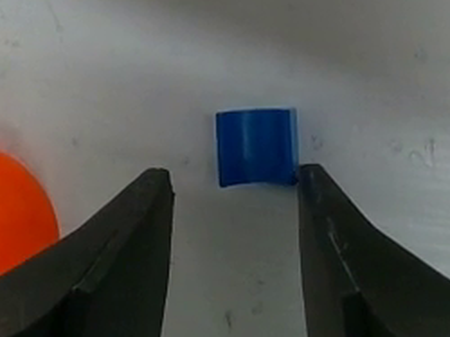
<question>Please work out how wide the small blue brick at (258, 152) is.</question>
<answer>0.016 m</answer>
<question>If I'm looking through this camera, how far away is the small blue brick at (258, 152)?</question>
<answer>0.147 m</answer>
